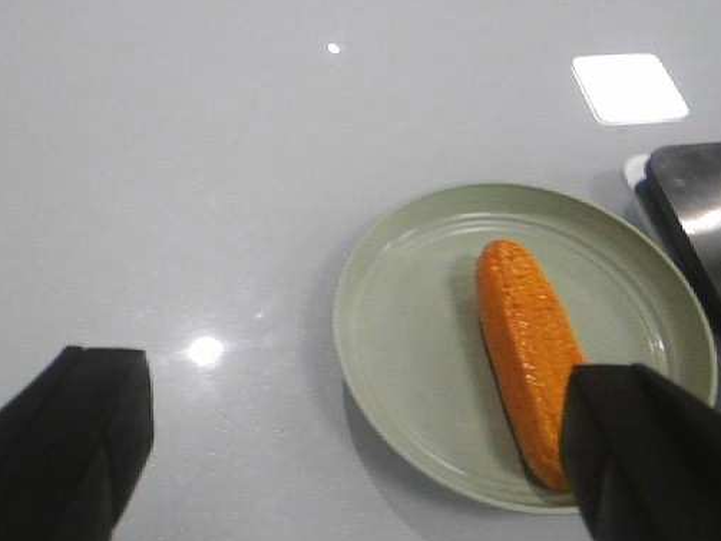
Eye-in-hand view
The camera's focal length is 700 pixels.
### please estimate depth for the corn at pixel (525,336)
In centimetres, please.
34.3 cm

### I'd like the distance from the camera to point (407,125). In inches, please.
19.4 in

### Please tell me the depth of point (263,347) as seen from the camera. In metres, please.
0.383 m

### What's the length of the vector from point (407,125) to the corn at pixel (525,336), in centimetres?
20.6 cm

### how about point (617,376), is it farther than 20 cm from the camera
no

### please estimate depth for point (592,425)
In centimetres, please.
9.5 cm

